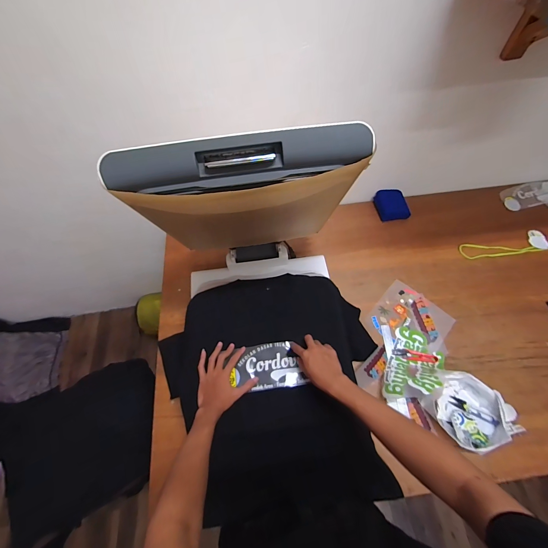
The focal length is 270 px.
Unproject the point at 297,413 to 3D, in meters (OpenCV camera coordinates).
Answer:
(0.062, 0.369, 0.720)

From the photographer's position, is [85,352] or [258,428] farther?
[85,352]

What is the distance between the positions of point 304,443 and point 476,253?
827 millimetres

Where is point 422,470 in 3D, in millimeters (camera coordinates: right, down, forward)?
(234, 310, 430)

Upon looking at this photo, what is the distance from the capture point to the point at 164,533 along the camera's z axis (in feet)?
1.082

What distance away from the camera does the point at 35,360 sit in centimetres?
152.3

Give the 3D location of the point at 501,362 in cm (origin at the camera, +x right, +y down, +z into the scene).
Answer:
(66.3, 25.8, 79.4)

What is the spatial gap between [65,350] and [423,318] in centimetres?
186.1

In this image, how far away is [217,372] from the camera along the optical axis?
662 millimetres

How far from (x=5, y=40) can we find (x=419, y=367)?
2033 mm

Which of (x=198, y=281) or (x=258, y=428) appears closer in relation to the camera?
(x=258, y=428)

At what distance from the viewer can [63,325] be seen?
5.387 feet

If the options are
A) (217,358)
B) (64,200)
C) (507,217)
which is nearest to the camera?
(217,358)

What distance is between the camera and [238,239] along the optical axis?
79.0cm

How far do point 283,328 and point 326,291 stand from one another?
0.167 metres

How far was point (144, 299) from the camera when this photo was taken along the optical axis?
1.505 meters

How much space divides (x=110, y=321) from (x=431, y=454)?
173.2 cm

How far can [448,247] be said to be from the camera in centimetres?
93.8

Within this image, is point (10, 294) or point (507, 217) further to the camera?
point (10, 294)

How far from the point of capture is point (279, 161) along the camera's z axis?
422 millimetres

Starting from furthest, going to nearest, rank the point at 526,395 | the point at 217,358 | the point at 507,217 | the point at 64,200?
the point at 64,200
the point at 507,217
the point at 526,395
the point at 217,358

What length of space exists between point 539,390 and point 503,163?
93.6 centimetres

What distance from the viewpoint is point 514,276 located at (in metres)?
0.907
